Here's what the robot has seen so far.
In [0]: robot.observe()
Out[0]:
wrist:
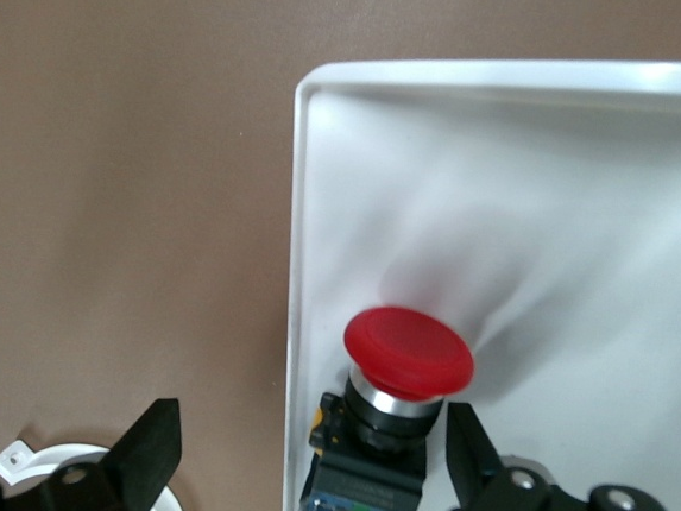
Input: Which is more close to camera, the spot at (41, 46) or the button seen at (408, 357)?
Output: The button seen at (408, 357)
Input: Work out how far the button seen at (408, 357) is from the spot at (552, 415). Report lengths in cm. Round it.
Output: ~7 centimeters
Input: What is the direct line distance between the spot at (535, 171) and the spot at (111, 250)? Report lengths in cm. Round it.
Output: ~29 centimeters
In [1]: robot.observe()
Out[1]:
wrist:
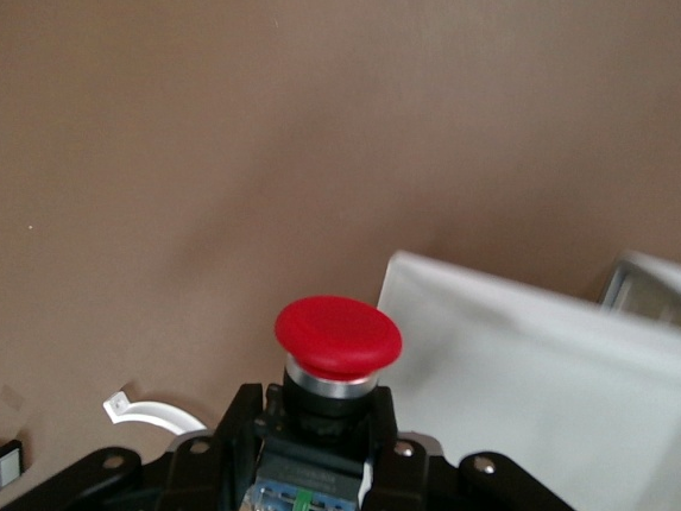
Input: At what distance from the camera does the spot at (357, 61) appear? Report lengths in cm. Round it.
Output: ~37 centimeters
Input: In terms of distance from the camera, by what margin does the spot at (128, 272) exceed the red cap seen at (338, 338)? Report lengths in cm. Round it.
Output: ~33 centimeters
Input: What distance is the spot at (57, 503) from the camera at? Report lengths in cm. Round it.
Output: ~10 centimeters
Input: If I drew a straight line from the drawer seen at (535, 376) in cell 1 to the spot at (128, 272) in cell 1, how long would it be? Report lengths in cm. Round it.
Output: ~39 centimeters
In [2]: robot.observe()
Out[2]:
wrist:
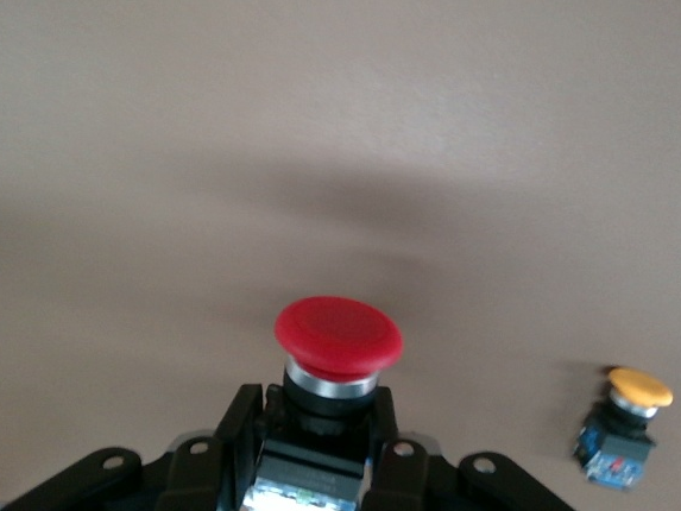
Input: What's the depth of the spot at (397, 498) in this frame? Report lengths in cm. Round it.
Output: ~9 centimeters
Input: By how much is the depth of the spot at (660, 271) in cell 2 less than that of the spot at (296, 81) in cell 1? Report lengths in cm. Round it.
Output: 7 centimeters
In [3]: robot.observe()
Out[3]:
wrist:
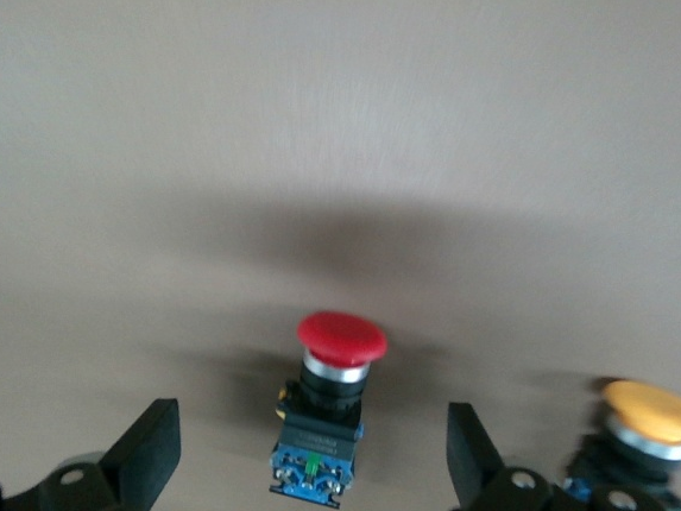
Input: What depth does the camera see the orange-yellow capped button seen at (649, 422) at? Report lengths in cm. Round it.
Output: ~19 centimeters
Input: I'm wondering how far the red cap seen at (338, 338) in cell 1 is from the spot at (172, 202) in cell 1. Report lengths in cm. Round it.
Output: ~35 centimeters
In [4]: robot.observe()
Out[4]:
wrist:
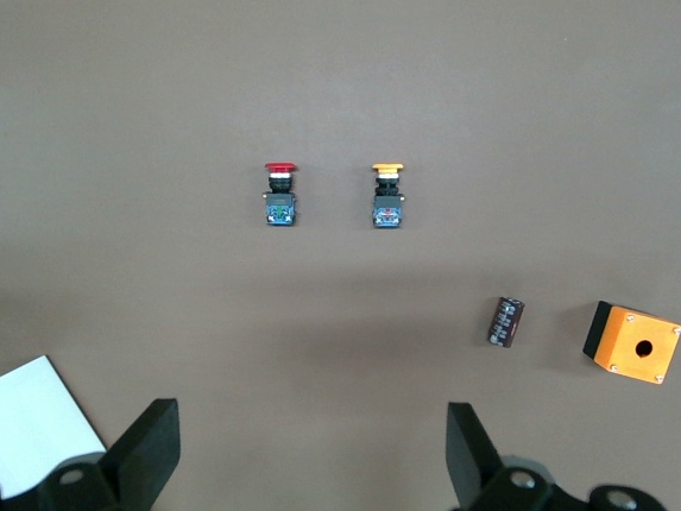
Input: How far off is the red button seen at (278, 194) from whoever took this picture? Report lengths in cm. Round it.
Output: ~58 centimeters
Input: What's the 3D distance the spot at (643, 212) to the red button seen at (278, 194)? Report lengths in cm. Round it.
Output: ~48 centimeters
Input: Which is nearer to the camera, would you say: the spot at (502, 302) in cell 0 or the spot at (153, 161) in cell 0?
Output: The spot at (502, 302) in cell 0
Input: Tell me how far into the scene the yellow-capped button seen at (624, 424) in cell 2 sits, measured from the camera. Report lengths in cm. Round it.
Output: ~32 centimeters
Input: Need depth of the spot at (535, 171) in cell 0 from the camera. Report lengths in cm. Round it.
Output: ~13 centimeters
